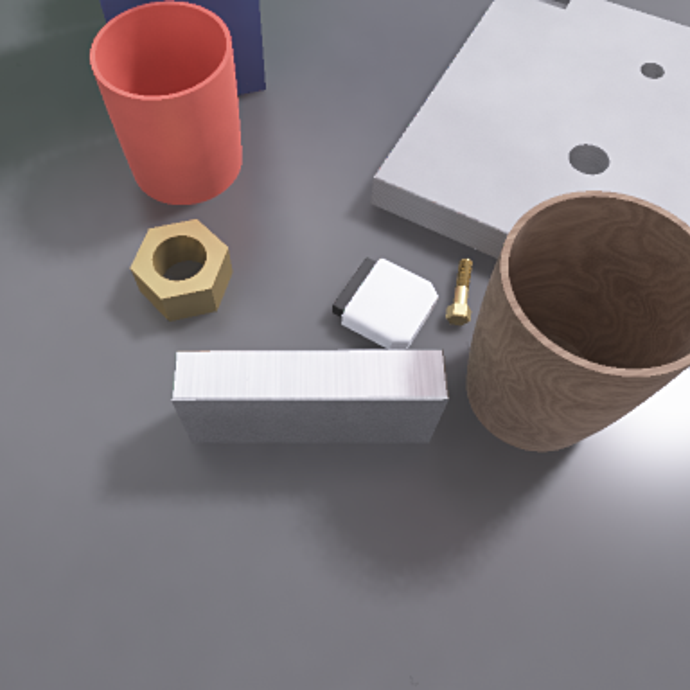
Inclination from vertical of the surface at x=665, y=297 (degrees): 2
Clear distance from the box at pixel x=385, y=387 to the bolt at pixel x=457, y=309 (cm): 3.9
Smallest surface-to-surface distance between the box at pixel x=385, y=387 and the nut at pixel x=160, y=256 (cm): 4.1
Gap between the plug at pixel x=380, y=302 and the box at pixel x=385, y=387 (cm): 2.2
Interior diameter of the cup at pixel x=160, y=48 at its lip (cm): 5.7
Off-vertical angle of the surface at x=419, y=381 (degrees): 90
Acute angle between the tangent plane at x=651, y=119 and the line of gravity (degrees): 90
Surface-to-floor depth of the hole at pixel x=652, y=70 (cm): 0.6
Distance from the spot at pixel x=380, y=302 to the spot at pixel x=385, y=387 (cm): 6.7
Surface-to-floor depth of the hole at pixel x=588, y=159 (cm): 1.1
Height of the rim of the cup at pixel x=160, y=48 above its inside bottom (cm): 6.5
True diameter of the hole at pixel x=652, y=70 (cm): 1.2
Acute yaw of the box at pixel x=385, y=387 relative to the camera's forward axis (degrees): 84
